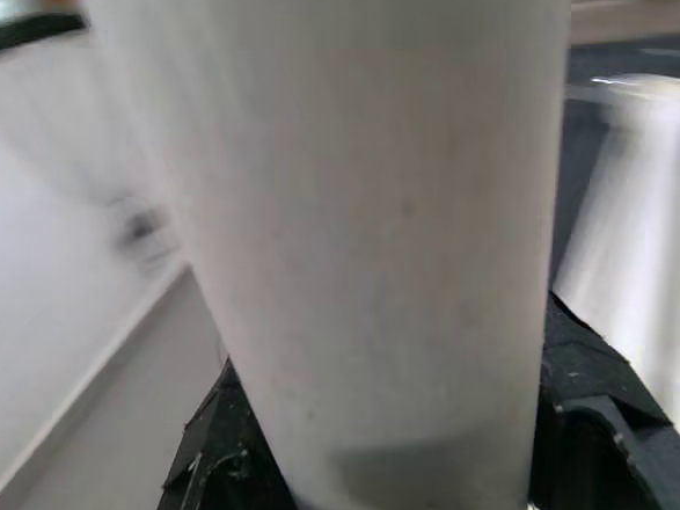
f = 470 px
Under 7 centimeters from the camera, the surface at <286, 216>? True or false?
True
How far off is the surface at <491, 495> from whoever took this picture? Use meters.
The surface at <491, 495> sits about 0.061 meters away.
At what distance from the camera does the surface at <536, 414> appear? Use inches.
It's 2.4 inches away.
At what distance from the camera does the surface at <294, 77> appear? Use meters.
The surface at <294, 77> sits about 0.045 meters away.
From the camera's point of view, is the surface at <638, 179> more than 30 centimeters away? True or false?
True
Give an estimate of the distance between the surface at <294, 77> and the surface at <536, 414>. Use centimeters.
I get 5.0 centimeters.
